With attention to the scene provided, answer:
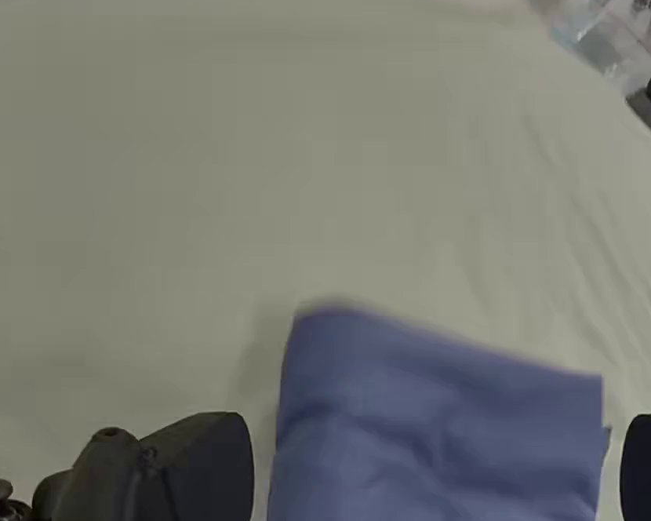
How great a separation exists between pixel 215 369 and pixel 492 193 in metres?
0.317

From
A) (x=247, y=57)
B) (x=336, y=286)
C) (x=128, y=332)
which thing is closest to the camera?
(x=128, y=332)

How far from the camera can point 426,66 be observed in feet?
1.718

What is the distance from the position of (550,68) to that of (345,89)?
0.577m

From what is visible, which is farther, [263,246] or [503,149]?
[503,149]

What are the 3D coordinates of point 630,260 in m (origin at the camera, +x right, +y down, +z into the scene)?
(0.376, 0.007, 0.466)

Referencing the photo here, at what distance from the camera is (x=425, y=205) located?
379 mm

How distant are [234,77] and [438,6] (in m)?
0.490

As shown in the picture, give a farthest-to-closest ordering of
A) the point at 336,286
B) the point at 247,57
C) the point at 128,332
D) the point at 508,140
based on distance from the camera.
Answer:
1. the point at 508,140
2. the point at 247,57
3. the point at 336,286
4. the point at 128,332

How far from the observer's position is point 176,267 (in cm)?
28.2

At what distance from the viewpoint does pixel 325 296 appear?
0.993ft

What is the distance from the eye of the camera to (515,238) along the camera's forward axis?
0.400 meters

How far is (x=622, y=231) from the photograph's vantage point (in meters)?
0.496

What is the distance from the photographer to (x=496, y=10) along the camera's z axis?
33.29 inches

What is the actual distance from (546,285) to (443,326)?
0.137m

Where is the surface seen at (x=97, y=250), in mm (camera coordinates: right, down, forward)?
(-147, -3, 268)

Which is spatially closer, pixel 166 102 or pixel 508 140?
pixel 166 102

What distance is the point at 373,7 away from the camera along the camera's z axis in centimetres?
57.0

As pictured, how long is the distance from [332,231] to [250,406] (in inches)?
5.56

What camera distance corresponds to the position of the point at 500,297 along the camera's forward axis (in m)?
0.352

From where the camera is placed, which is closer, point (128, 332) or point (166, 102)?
point (128, 332)

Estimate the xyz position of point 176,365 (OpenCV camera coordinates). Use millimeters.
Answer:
(-88, 61, 252)

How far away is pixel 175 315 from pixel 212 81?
0.716 feet
